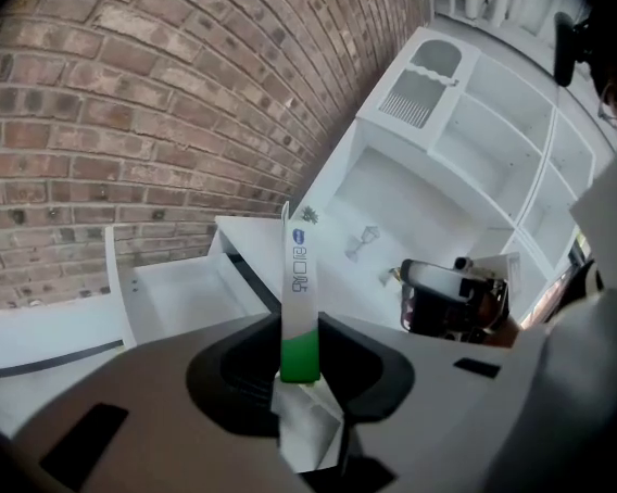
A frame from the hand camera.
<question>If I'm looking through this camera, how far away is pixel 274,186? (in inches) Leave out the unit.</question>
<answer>26.5</answer>
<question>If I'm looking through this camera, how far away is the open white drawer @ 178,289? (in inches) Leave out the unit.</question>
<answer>14.2</answer>
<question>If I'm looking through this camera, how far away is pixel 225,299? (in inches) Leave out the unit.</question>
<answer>17.3</answer>
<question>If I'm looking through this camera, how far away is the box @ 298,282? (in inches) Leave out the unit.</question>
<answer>4.2</answer>
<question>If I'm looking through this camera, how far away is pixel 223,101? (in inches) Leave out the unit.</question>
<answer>11.2</answer>
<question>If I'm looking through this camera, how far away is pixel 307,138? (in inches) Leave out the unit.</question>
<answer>23.9</answer>
